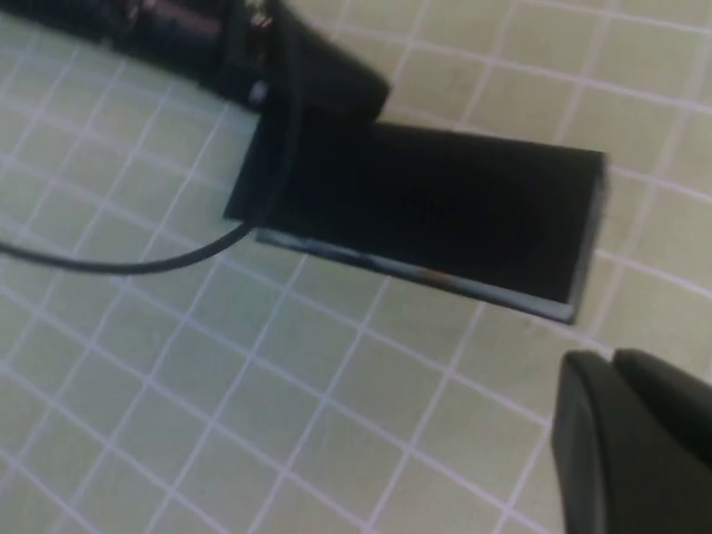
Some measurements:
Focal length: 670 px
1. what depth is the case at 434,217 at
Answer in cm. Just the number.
31
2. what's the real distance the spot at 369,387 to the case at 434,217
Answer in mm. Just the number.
88
